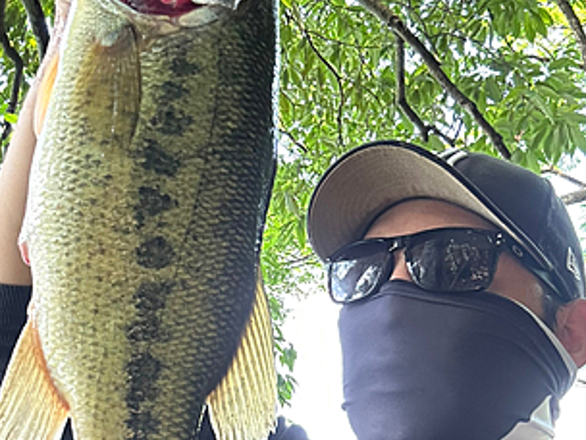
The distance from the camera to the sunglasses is 27.4 in.
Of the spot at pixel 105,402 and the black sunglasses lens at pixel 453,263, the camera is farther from the black sunglasses lens at pixel 453,263.
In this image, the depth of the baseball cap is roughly 27.2 in.
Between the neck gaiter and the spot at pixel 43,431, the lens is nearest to the spot at pixel 43,431.
